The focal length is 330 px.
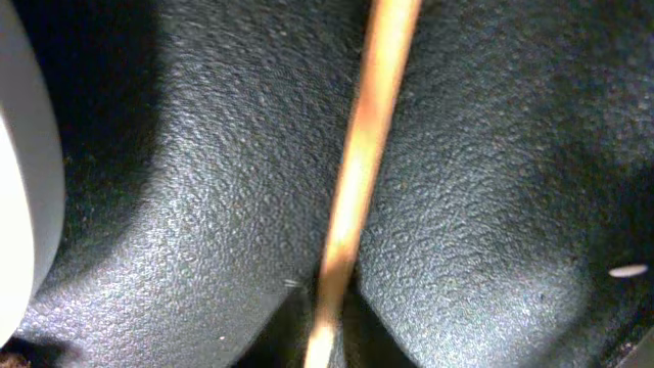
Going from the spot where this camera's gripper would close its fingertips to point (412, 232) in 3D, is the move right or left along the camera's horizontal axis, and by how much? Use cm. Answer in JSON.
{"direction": "right", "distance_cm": 2.2}

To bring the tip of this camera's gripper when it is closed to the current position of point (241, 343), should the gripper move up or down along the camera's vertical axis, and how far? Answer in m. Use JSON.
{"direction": "down", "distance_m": 0.018}

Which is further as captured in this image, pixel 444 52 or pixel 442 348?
pixel 442 348

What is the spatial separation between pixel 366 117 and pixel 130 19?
0.177 ft

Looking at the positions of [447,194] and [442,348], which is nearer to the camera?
[447,194]

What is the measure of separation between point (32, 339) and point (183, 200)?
9.5 cm

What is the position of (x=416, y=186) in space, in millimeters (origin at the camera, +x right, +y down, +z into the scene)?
(22, 1, 78)

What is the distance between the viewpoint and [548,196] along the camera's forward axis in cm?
7.4

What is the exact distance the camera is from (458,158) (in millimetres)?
74

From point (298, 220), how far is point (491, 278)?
52 millimetres

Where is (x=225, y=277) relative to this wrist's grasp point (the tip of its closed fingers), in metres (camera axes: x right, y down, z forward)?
(-0.029, -0.007, 0.003)

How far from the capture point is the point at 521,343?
93mm

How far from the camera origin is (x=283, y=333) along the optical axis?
66 mm

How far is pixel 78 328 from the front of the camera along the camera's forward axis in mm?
116

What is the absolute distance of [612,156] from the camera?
6.9cm

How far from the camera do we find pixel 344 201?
78 millimetres

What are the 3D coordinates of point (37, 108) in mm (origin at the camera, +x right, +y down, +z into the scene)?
(-58, -15, 67)

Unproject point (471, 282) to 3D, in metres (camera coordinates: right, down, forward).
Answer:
(0.039, 0.026, 0.087)

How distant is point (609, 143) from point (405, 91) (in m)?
0.043

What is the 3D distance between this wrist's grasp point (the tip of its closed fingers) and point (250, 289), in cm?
2.2

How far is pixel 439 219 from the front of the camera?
0.264 feet

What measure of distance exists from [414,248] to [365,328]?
2.6cm

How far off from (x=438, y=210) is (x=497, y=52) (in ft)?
0.118

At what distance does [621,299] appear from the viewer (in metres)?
0.083
